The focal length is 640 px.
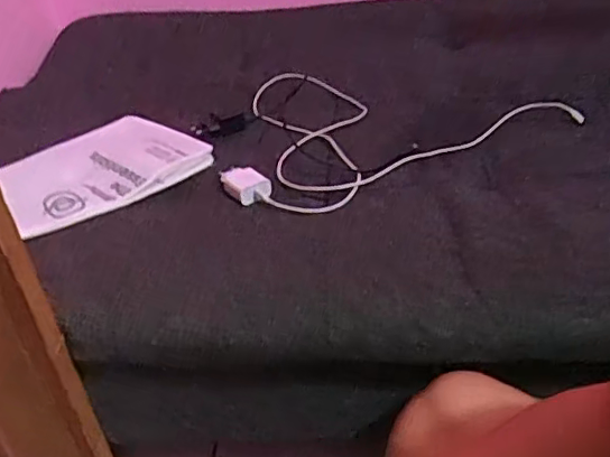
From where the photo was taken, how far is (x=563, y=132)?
2.987ft

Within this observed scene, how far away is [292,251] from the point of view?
2.234ft

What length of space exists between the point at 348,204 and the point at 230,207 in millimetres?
144

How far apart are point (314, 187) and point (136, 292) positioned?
0.898 feet

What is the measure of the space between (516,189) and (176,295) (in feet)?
1.399

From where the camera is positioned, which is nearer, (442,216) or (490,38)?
(442,216)

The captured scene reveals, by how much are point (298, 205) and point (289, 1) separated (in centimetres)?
84.1

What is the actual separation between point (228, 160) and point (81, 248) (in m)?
0.270

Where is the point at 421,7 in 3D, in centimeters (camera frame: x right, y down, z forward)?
(27.6, -52.6, 150.9)

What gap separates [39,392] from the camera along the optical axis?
629mm

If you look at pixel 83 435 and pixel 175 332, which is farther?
pixel 83 435

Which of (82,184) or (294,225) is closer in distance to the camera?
(294,225)

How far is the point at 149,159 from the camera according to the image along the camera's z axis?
2.876 feet

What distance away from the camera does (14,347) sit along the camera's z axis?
1.952ft

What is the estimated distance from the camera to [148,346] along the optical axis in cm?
61.0

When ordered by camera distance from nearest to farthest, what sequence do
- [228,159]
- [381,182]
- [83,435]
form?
1. [83,435]
2. [381,182]
3. [228,159]

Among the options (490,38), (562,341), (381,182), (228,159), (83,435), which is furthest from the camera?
(490,38)

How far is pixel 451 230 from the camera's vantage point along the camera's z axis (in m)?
0.696

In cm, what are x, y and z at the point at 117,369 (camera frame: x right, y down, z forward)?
(-18.4, 13.8, 63.0)

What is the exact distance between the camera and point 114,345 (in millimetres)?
611

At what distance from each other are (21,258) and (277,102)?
25.09 inches

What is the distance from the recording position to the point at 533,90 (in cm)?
137.5

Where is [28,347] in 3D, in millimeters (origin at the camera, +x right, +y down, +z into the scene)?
(-258, 111, 603)
